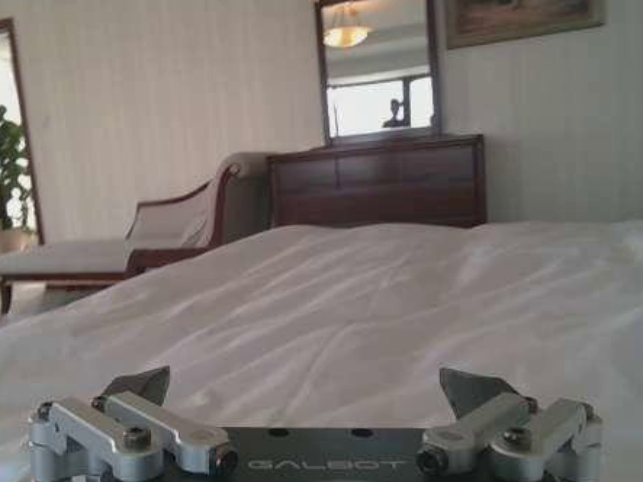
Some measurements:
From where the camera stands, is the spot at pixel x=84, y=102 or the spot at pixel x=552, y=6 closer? The spot at pixel x=552, y=6, it seems.
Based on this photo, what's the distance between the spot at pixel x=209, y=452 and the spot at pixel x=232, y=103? ~3.74 m
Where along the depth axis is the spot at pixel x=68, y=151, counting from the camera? Around 4.09 m.
